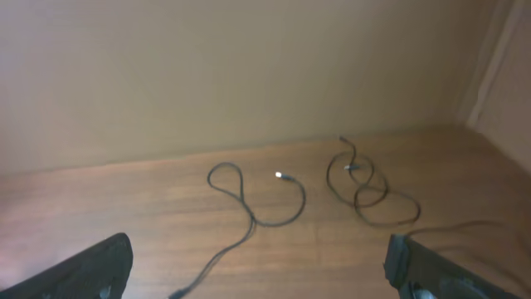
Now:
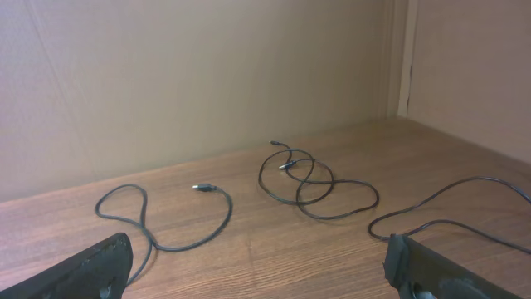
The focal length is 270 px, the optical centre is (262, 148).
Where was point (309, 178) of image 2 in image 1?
[367, 184]
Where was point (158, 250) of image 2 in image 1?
[255, 222]
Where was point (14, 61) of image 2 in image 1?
[157, 67]
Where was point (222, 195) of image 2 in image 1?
[298, 186]
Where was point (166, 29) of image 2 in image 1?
[266, 45]
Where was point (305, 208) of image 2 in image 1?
[360, 210]
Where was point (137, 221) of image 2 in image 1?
[238, 196]
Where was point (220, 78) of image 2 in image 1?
[305, 85]
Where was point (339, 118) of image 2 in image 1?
[406, 122]
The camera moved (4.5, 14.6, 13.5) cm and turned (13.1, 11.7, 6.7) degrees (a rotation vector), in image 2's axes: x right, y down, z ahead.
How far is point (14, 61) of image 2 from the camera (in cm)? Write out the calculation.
Same point in image 1: (157, 67)
Lens distortion: small
Corrected for the turn = (157, 67) rotated by (-13.1, -11.7, -6.7) degrees = (87, 143)
Shift in y = 143 − 61 = 82 px
Pixels from centre = 143 − 148 = -5 px
Depth = (focal length × move down − pixels from centre × move ahead) / shift = (270 × 14.6 − (-5) × 13.5) / 82 = (3942 − (-67.5)) / 82 = 4009.5 / 82 = 48.9 cm
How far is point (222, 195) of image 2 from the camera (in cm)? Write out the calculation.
Same point in image 1: (298, 186)
Lens distortion: small
Corrected for the turn = (298, 186) rotated by (-13.1, -11.7, -6.7) degrees = (251, 250)
Shift in y = 250 − 195 = 55 px
Pixels from centre = 250 − 148 = 102 px
Depth = (focal length × move down − pixels from centre × move ahead) / shift = (270 × 14.6 − 102 × 13.5) / 55 = (3942 − 1377) / 55 = 2565 / 55 = 46.6 cm
